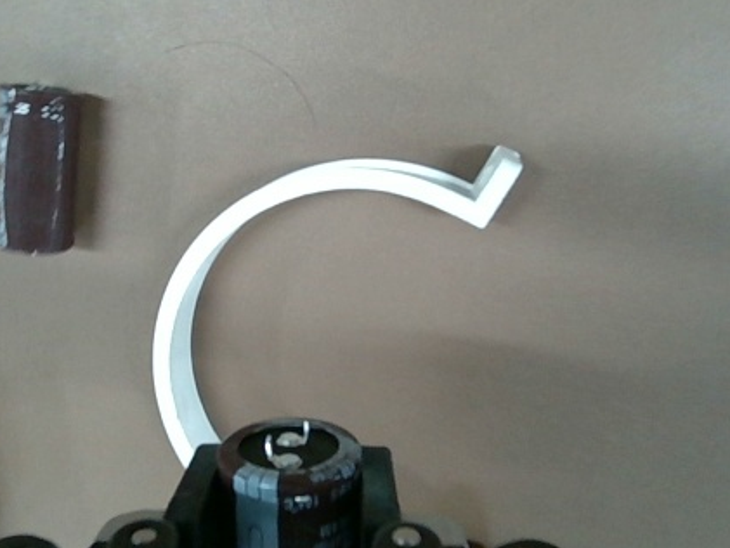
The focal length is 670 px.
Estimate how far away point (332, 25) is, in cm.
24.6
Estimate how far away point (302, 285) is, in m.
0.269
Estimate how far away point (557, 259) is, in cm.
25.5
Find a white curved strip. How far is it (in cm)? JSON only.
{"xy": [469, 202], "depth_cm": 22.8}
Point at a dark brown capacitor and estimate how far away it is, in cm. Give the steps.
Position in the image: (37, 117)
Edges: (34, 252), (41, 86)
Apparent size = sqrt((41 - 34)^2 + (252 - 86)^2) = 166 px
Actual size: about 6.2 cm
Depth = focal length * actual size / apparent size = 670 * 6.2 / 166 = 25.0 cm
